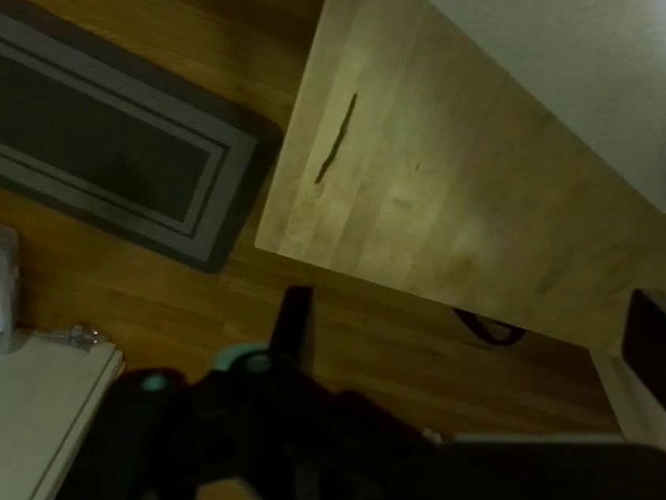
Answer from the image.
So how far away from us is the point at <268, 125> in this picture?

135.2 cm

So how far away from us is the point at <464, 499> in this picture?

7.2 cm

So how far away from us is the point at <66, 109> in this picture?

135.8 cm

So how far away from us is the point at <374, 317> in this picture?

166.6 cm

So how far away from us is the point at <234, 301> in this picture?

165.8 cm

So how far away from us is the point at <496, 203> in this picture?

47.0 cm

